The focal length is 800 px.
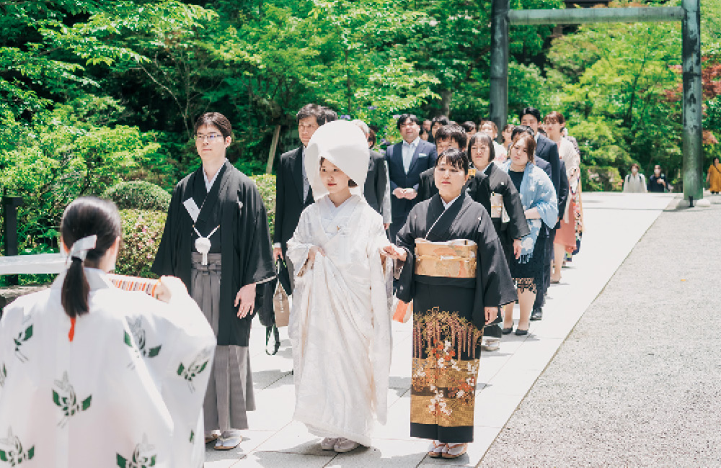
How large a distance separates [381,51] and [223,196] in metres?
16.5

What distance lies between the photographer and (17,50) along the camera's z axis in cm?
1013

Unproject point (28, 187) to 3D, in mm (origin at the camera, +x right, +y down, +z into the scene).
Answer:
(-3981, -558, 9633)

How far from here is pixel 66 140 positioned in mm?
10227

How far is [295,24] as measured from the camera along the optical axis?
47.7 ft

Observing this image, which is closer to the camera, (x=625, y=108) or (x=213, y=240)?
(x=213, y=240)

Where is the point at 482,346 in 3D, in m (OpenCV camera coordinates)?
(1.11, 1.03, 7.31)

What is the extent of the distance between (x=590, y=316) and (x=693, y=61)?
1109cm

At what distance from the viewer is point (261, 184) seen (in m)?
11.2

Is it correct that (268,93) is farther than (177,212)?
Yes

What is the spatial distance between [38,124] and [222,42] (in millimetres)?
5336

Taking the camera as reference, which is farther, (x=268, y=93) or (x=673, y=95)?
(x=673, y=95)

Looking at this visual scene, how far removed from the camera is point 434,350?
4836 millimetres

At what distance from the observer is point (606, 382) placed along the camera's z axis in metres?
6.24

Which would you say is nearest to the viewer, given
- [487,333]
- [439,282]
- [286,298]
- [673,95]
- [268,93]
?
[439,282]

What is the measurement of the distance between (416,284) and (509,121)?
18.9 m

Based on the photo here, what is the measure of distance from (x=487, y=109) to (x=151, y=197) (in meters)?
13.1

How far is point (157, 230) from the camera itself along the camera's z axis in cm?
886

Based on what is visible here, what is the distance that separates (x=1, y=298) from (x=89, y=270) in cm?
481

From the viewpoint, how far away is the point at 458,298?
483 cm

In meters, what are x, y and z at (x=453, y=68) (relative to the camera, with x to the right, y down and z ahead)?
(2.57, -4.57, 22.11)

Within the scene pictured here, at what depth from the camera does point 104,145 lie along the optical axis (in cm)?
1057

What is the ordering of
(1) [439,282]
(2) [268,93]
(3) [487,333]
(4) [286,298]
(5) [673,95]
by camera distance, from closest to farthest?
1. (1) [439,282]
2. (4) [286,298]
3. (3) [487,333]
4. (2) [268,93]
5. (5) [673,95]
